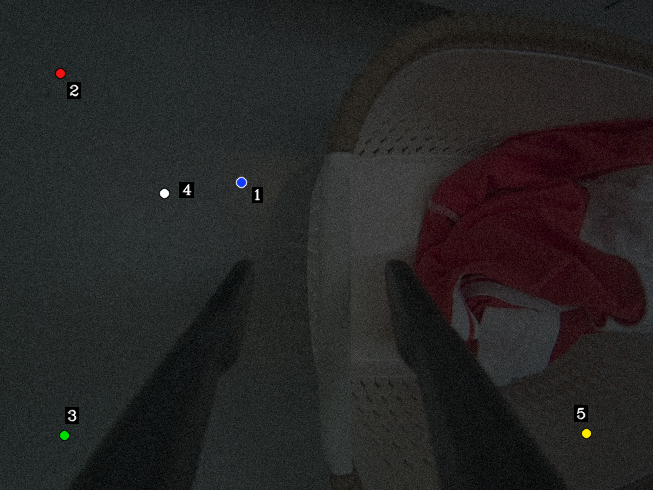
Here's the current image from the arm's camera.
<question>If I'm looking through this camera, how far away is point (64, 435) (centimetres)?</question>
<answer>19.9</answer>
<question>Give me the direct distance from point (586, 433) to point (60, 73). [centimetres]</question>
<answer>40.0</answer>
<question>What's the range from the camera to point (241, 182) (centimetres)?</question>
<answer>23.4</answer>
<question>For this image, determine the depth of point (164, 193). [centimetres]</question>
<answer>22.0</answer>
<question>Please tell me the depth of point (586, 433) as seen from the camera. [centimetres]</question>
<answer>20.0</answer>
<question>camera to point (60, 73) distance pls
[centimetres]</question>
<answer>20.1</answer>
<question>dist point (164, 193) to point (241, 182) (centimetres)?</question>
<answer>5.1</answer>
